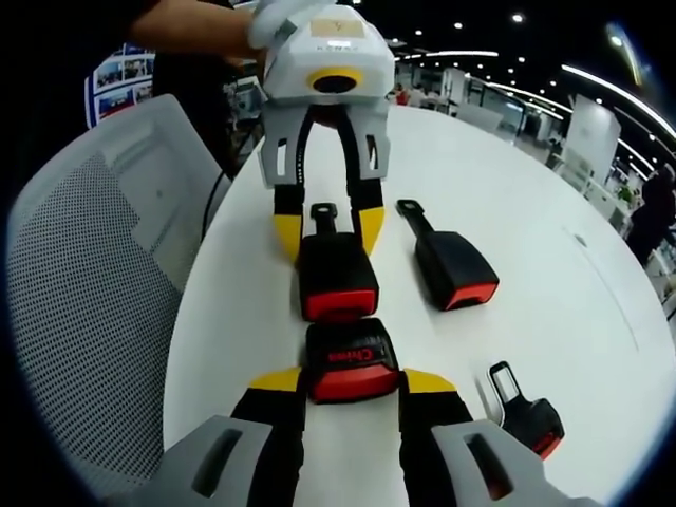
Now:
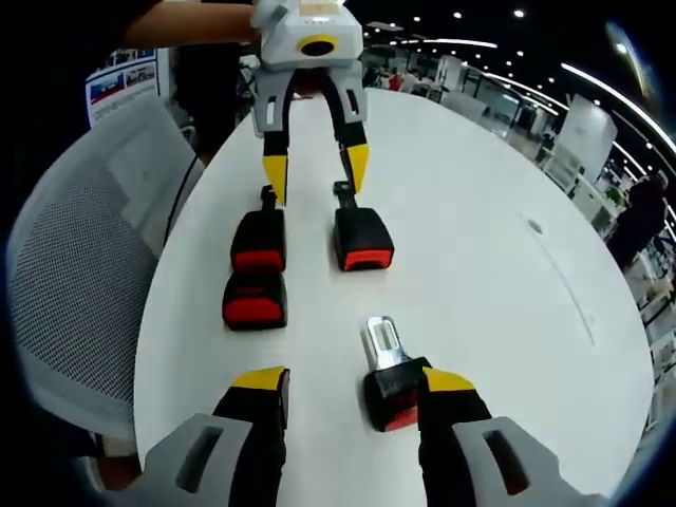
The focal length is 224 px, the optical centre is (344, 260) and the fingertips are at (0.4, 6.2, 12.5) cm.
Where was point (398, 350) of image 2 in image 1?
[519, 396]
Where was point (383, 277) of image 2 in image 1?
[483, 313]
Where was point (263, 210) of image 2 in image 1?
[319, 235]
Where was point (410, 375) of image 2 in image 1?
[540, 419]
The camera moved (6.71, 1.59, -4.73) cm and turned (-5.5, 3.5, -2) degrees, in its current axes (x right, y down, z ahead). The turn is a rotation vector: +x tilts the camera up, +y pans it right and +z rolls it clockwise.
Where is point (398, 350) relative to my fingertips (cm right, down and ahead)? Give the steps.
In image 1: (519, 396)
Lens distortion: too large to triangulate
Estimated depth ≈ 16.0 cm
Right of the camera ≈ 4.2 cm
Down from the camera ≈ 6.9 cm
Offset = (right, down, depth) − fingertips = (4.2, 6.9, 16.0) − (0.4, 6.2, 12.5) = (3.8, 0.7, 3.5) cm
If I closed now, would that point be between the fingertips? no
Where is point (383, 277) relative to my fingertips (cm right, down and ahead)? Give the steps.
In image 1: (483, 313)
Lens distortion: too large to triangulate
Estimated depth ≈ 21.9 cm
Right of the camera = (x − centre x) × depth / focal length = (383 − 344) × 21.9 / 224 = 3.8 cm
Down from the camera = (y − centre y) × depth / focal length = (277 − 260) × 21.9 / 224 = 1.7 cm
Offset = (right, down, depth) − fingertips = (3.8, 1.7, 21.9) − (0.4, 6.2, 12.5) = (3.4, -4.5, 9.4) cm
If I closed now, would that point be between the fingertips? no
